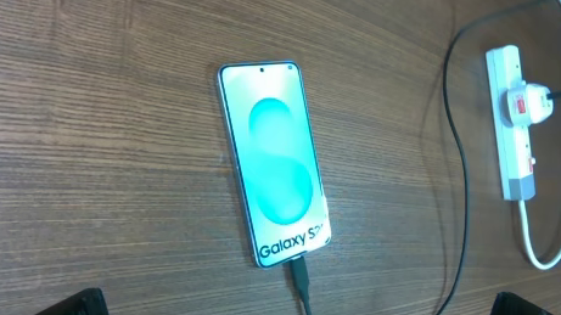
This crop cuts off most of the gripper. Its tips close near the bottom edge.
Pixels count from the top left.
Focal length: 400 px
**Question:** how do i move the hand so it points straight at the phone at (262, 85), left/right and up/down
(a) right: 1.2 in, up: 0.1 in
(b) left: 1.2 in, up: 0.1 in
**Answer:** (b) left: 1.2 in, up: 0.1 in

